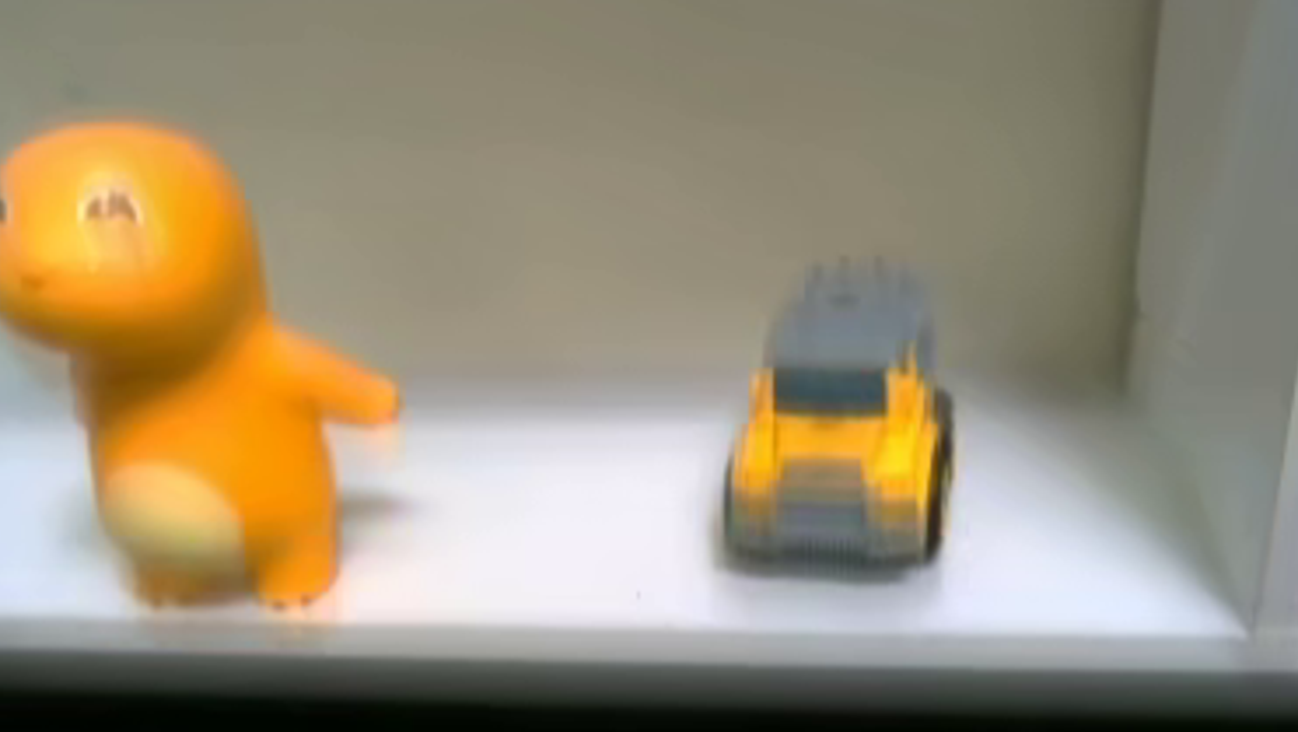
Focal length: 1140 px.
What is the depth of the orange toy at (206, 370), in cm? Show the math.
Physical span ≈ 14.0 cm
Opposite edges: (84, 126), (317, 593)
Span in pixels = √((317 − 84)² + (593 − 126)²) = 522 px
Depth = focal length × physical span / span in pixels = 1140 × 14.0 / 522 = 30.6 cm
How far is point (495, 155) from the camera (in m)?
0.45
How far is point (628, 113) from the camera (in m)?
0.44
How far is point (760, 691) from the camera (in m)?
0.32
